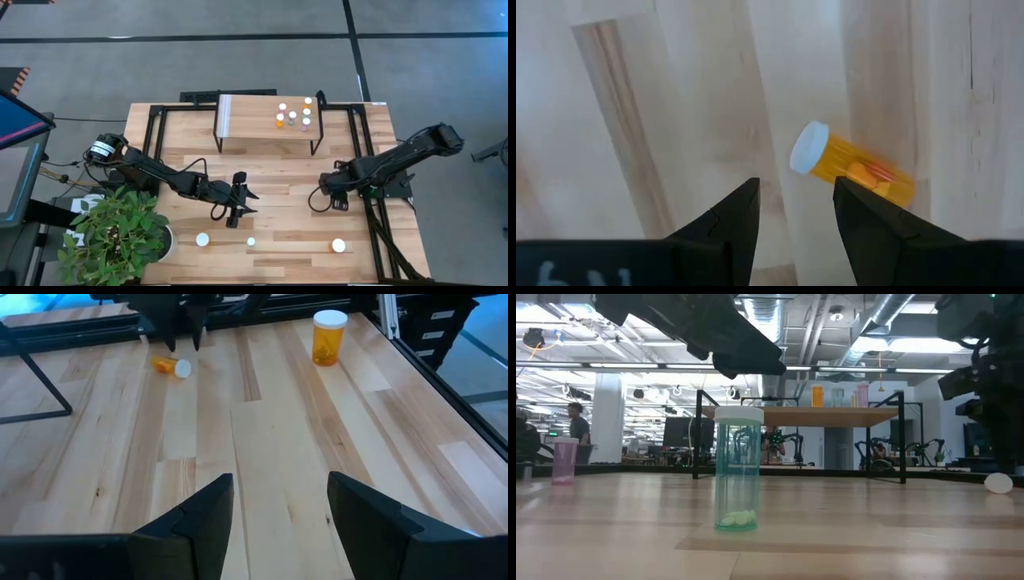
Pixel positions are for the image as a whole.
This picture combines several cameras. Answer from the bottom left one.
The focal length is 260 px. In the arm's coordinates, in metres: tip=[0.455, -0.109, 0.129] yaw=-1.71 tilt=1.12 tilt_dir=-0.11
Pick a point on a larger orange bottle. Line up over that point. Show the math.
Larger orange bottle: pixel (330, 338)
Going straight down, the gripper lands at: (278, 577)
Error right in the picture ≈ 0.087 m
Error up in the picture ≈ 0.285 m
Picture right, in the arm's axes = (cos(yaw), sin(yaw)) = (cos(-1.71), sin(-1.71)) = (-0.139, -0.990)
Picture up, in the arm's axes = (-sin(yaw), cos(yaw)) = (0.990, -0.139)
Move = error right × picture right + error up × picture up = 0.087 × (-0.139, -0.990) + 0.285 × (0.990, -0.139) = (0.270, -0.126) m
Goal = tip + move = (0.455, -0.109) + (0.270, -0.126) = (0.725, -0.235) m
Distance to move = √(0.270² + (-0.126)²) = 0.298 m
Already lined up (within 0.02 m)? 0.298 ≥ 0.02, so no
